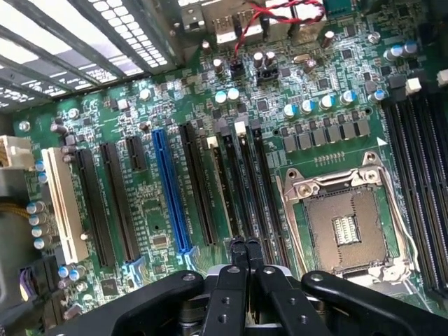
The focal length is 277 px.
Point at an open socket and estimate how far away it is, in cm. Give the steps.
Pixel: (347, 224)
Endpoints: (292, 238), (400, 211)
Size in the image = √((400 - 292)² + (238 - 211)²) = 111 px
Physical size ≈ 7.5 cm
Distance = focal length · physical size / size in the image = 277 · 7.5 / 111 = 18.7 cm
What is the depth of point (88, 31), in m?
0.140
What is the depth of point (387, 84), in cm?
19.2
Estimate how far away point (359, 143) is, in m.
0.195
